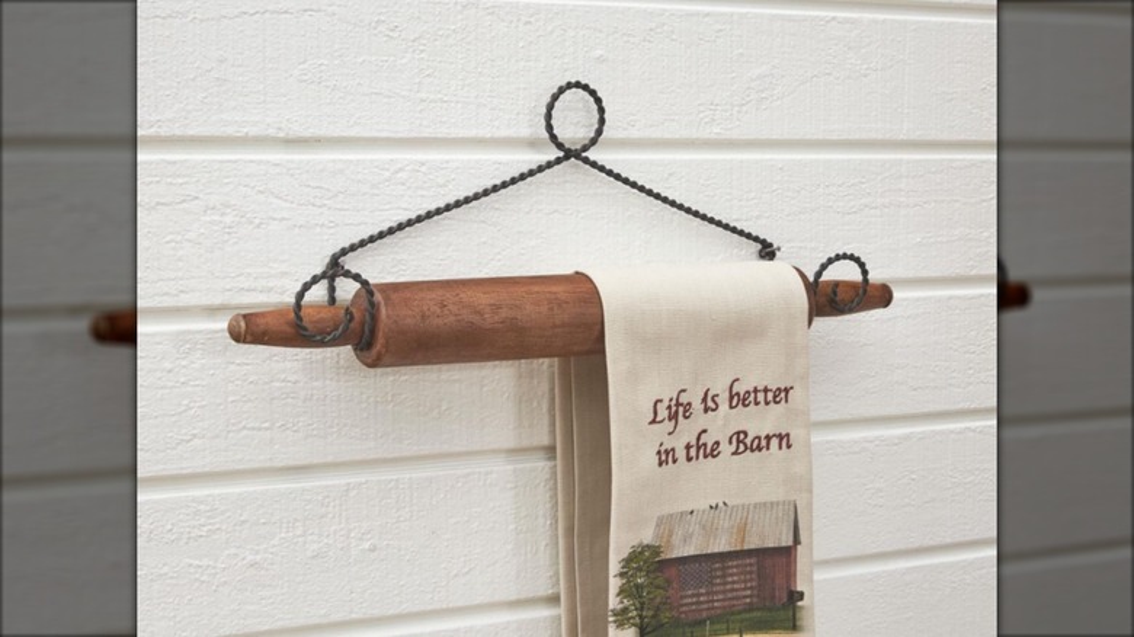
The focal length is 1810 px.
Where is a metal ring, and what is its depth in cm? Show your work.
Location: (346, 310)
Edge pixels: (292, 303), (375, 314)
Apparent span = √((375 − 292)² + (314 − 303)²) = 84 px
True span ≈ 4.8 cm
Distance from the camera = focal length × true span ÷ apparent span = 1810 × 4.8 ÷ 84 = 103.4 cm
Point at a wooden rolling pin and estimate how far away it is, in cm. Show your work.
Location: (484, 319)
Edge pixels: (228, 330), (891, 295)
Apparent span = √((891 − 228)² + (330 − 295)²) = 664 px
True span ≈ 38.9 cm
Distance from the camera = focal length × true span ÷ apparent span = 1810 × 38.9 ÷ 664 = 106.0 cm
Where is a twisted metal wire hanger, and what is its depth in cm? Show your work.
Location: (502, 185)
Edge pixels: (301, 285), (855, 255)
Apparent span = √((855 − 301)² + (285 − 255)²) = 555 px
True span ≈ 33.7 cm
Distance from the camera = focal length × true span ÷ apparent span = 1810 × 33.7 ÷ 555 = 109.9 cm
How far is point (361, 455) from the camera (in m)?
1.126
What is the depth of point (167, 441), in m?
1.086
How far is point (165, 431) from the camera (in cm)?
108.5
